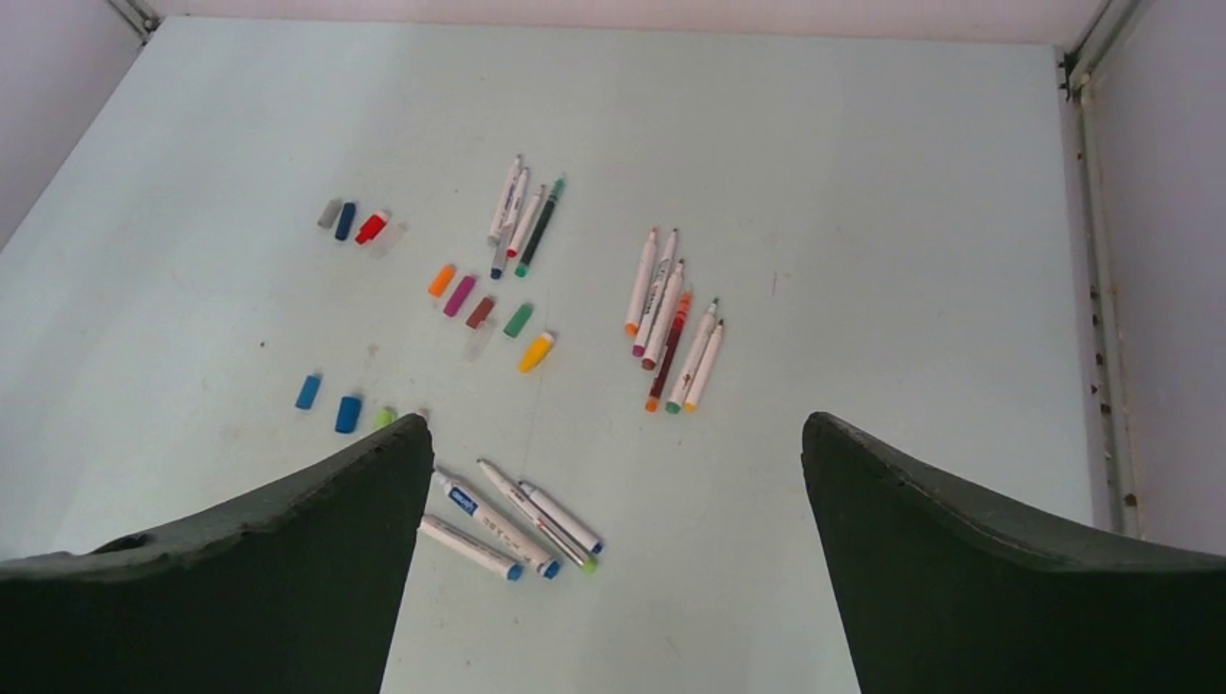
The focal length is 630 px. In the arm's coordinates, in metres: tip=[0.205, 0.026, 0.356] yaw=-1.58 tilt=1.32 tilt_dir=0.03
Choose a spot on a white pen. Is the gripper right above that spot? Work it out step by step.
White pen: at (508, 487)
Spot straight below the gripper: (690, 565)
Error right in the image ≈ -0.144 m
Error up in the image ≈ 0.063 m
Image right, in the arm's axes = (cos(yaw), sin(yaw)) = (cos(-1.58), sin(-1.58)) = (-0.009, -1.000)
Image up, in the arm's axes = (-sin(yaw), cos(yaw)) = (1.000, -0.009)
Move = error right · image right + error up · image up = -0.144 · (-0.009, -1.000) + 0.063 · (1.000, -0.009) = (0.064, 0.143) m
Goal = tip + move = (0.205, 0.026) + (0.064, 0.143) = (0.269, 0.169) m
Length of the move = √(0.064² + 0.143²) = 0.157 m
Lined up (within 0.02 m)? 0.157 ≥ 0.02, so no
